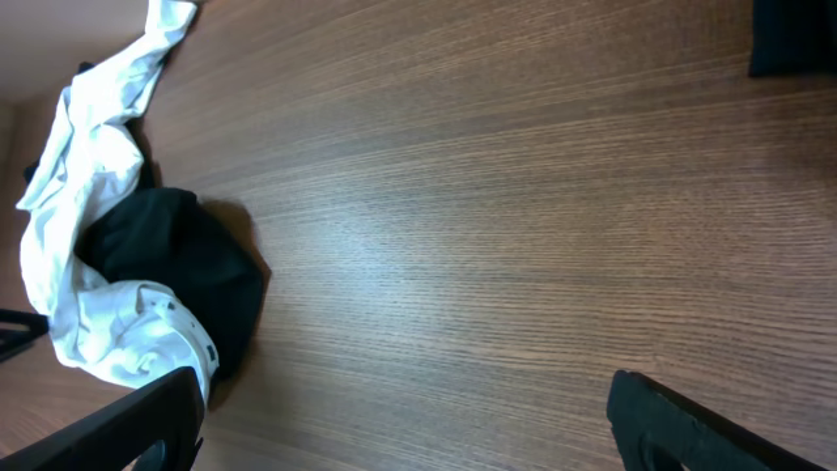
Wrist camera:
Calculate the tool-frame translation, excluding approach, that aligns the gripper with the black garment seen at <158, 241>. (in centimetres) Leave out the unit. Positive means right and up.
(-23, -9)
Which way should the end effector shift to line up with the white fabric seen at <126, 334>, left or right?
left
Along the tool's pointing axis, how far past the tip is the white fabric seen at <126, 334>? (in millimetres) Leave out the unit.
214
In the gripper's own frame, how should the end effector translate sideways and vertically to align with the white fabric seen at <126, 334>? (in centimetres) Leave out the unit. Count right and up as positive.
(-24, -15)
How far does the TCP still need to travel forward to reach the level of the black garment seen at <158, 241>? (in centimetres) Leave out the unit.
27
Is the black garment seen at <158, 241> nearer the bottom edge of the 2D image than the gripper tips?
no
